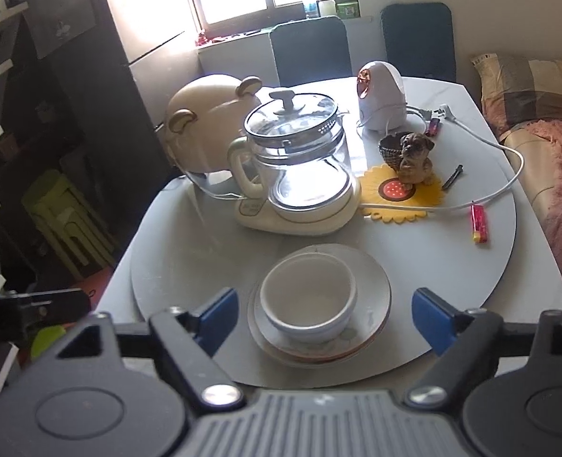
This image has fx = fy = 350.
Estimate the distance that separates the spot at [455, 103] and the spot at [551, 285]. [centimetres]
64.7 centimetres
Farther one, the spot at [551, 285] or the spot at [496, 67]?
the spot at [496, 67]
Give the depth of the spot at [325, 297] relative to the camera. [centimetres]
48.0 centimetres
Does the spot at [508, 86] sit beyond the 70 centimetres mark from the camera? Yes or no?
yes
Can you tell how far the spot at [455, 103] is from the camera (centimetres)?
88.0 centimetres
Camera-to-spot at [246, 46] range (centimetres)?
170.8 centimetres
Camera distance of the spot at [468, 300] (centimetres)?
44.9 centimetres
